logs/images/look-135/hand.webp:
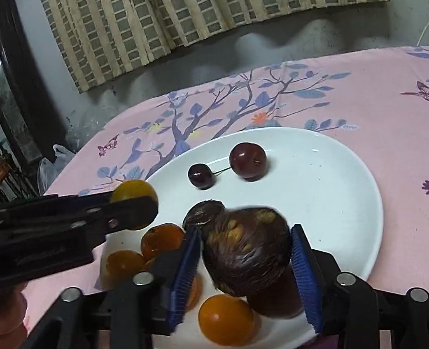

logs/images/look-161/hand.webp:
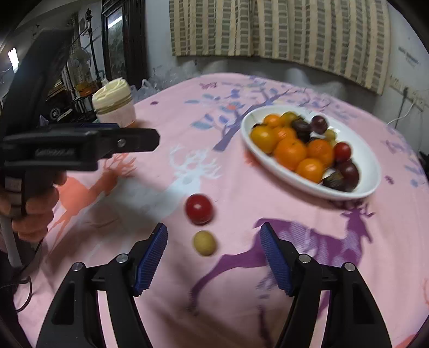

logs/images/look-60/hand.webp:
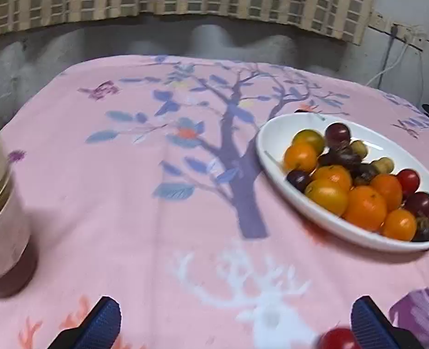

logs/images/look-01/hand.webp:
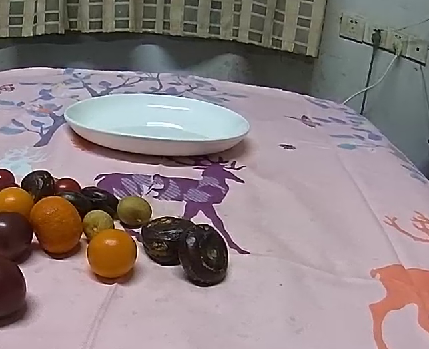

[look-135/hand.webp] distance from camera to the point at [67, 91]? The camera is separated from the point at [67, 91] by 127.7 centimeters.
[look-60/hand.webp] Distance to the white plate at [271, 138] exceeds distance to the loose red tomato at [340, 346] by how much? The distance from the camera to the white plate at [271, 138] minus the distance to the loose red tomato at [340, 346] comes out to 19.2 centimeters.
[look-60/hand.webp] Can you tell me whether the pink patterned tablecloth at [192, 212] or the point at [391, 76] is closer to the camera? In the comparison between the pink patterned tablecloth at [192, 212] and the point at [391, 76], the closer to the camera is the pink patterned tablecloth at [192, 212].
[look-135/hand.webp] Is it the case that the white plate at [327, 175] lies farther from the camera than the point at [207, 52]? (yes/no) No
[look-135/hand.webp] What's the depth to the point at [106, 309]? The point at [106, 309] lies at roughly 6.6 centimeters from the camera.
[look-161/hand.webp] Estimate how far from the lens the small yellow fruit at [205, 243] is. The depth of the small yellow fruit at [205, 243] is 13.8 centimeters.
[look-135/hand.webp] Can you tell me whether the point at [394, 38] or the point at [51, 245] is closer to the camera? Checking the point at [394, 38] against the point at [51, 245], the one with less depth is the point at [51, 245].
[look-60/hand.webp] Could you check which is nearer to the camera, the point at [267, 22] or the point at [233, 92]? Of the two, the point at [267, 22] and the point at [233, 92], the one nearest the camera is the point at [233, 92].
